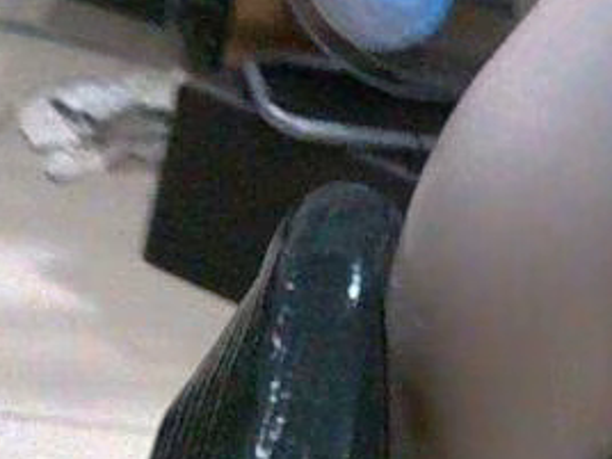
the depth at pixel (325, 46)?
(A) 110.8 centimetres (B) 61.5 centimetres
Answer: (A) 110.8 centimetres
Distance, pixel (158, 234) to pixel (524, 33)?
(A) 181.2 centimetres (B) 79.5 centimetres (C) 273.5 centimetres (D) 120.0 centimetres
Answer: (D) 120.0 centimetres
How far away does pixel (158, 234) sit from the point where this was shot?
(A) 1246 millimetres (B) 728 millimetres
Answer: (A) 1246 millimetres
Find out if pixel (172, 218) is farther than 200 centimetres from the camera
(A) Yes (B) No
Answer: (B) No
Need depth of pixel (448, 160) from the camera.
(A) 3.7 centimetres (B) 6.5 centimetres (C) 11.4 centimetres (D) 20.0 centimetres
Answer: (B) 6.5 centimetres
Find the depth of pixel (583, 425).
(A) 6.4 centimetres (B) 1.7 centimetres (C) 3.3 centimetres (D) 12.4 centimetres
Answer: (A) 6.4 centimetres
